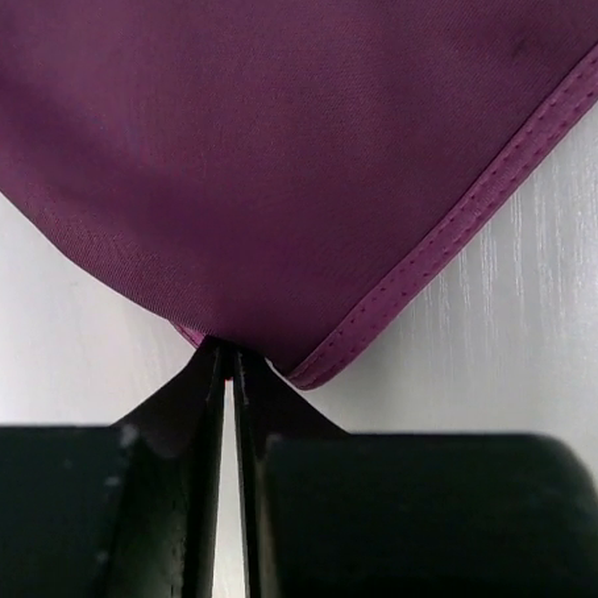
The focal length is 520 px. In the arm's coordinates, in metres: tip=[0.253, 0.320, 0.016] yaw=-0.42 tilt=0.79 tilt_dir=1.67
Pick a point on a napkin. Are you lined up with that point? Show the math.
Napkin: pixel (248, 137)
Spot straight below the gripper: (231, 340)
Gap right in the image ≈ 0.007 m
Gap up in the image ≈ 0.057 m
Image right, in the arm's axes = (cos(yaw), sin(yaw)) = (cos(-0.42), sin(-0.42)) = (0.913, -0.408)
Image up, in the arm's axes = (-sin(yaw), cos(yaw)) = (0.408, 0.913)
Move = gap right × image right + gap up × image up = 0.007 × (0.913, -0.408) + 0.057 × (0.408, 0.913) = (0.030, 0.049) m
New position = tip + move = (0.253, 0.320) + (0.030, 0.049) = (0.283, 0.369) m
Length of the move = √(0.030² + 0.049²) = 0.057 m
Lined up (within 0.02 m)? 0.057 ≥ 0.02, so no
